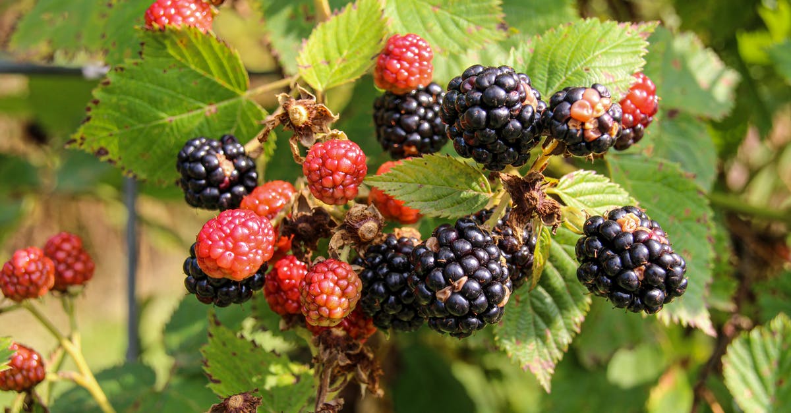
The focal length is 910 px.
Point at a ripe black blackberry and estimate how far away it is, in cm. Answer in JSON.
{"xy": [460, 279], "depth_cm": 17.2}
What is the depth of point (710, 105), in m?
0.28
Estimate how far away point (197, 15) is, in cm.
22.0
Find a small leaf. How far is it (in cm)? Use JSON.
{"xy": [169, 103], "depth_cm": 22.4}
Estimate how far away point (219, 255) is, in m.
0.18
